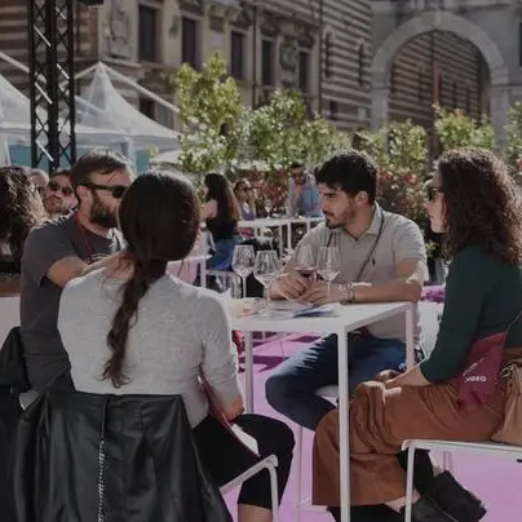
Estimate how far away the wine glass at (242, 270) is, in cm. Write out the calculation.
Endpoints: (242, 244), (242, 297)
Physical size: about 21.9 cm
Apparent size = 297 - 244 = 53 px
Focal length: about 1090 px
Distance = focal length * physical size / apparent size = 1090 * 21.9 / 53 = 450.4 cm
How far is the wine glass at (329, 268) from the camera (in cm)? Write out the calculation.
Endpoints: (328, 245), (328, 298)
Physical size: about 21.0 cm
Apparent size = 298 - 245 = 53 px
Distance = focal length * physical size / apparent size = 1090 * 21.0 / 53 = 431.9 cm
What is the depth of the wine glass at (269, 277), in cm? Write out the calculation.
Endpoints: (269, 249), (268, 298)
Physical size: about 19.6 cm
Apparent size = sqrt((269 - 268)^2 + (298 - 249)^2) = 49 px
Distance = focal length * physical size / apparent size = 1090 * 19.6 / 49 = 436.0 cm
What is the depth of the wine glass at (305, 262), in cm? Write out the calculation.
Endpoints: (306, 245), (306, 279)
Physical size: about 15.5 cm
Apparent size = 279 - 245 = 34 px
Distance = focal length * physical size / apparent size = 1090 * 15.5 / 34 = 496.9 cm
